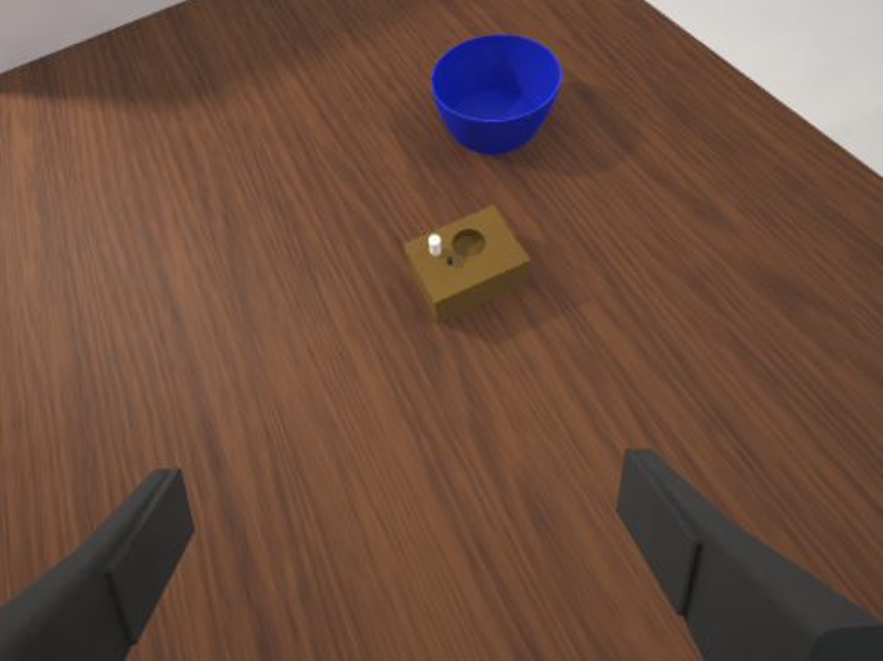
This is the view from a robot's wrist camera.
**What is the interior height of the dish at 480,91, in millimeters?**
52 mm

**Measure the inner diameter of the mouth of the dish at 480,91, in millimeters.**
119 mm

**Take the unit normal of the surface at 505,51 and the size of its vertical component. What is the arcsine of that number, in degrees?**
12 deg

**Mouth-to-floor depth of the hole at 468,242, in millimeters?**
10 mm

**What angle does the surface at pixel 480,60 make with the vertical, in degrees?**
15 deg

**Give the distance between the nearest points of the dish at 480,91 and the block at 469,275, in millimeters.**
80 mm

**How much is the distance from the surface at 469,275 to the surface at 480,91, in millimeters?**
254 mm

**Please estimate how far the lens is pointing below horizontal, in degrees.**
65 deg

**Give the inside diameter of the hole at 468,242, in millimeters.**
28 mm

